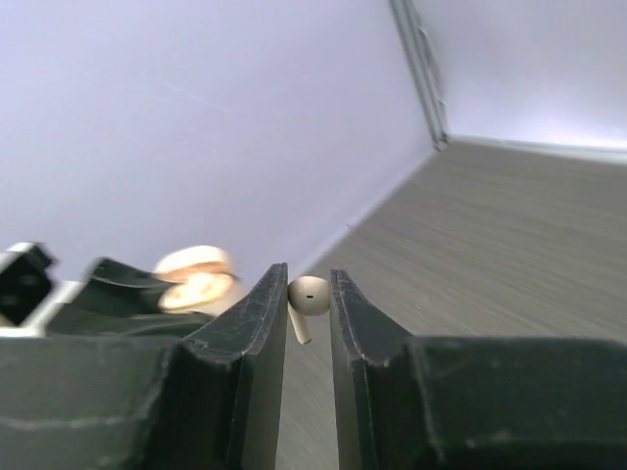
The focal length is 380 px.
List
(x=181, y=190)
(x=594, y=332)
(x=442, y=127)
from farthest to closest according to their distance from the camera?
1. (x=442, y=127)
2. (x=181, y=190)
3. (x=594, y=332)

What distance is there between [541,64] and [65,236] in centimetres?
82.2

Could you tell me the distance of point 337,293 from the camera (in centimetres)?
11.6

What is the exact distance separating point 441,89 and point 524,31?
23.6 cm

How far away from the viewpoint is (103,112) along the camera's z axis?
1.825 feet

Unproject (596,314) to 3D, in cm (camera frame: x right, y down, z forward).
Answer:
(33.5, 9.6, 45.2)

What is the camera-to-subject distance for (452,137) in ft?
2.98

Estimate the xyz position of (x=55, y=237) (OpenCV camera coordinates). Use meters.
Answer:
(-0.391, 0.004, 0.572)

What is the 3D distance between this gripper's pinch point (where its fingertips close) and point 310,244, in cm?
67.9

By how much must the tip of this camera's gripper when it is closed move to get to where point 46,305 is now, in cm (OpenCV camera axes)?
(-19.1, 3.4, 12.5)

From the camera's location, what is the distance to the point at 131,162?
1.955 ft

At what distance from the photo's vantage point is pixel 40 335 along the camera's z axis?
0.25 meters

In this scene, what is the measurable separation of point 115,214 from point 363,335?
62.0 cm

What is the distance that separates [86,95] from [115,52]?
0.07 m

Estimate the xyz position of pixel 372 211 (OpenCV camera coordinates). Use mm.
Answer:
(120, -49, 800)

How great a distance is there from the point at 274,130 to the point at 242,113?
69 mm

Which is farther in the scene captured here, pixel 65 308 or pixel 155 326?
pixel 65 308

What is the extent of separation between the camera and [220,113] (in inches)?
25.41

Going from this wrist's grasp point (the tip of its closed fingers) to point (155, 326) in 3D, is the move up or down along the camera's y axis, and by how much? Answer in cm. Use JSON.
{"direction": "down", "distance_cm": 3.7}

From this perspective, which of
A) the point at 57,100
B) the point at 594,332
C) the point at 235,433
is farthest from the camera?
the point at 57,100

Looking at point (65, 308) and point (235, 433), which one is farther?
point (65, 308)

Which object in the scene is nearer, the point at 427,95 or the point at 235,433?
the point at 235,433

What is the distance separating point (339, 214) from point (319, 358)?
351 mm

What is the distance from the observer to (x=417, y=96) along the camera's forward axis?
86.3 centimetres

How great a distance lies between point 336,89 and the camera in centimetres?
75.0

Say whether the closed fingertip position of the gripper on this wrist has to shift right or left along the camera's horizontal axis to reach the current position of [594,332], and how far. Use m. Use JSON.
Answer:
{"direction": "right", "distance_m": 0.326}

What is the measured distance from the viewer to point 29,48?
1.614 ft
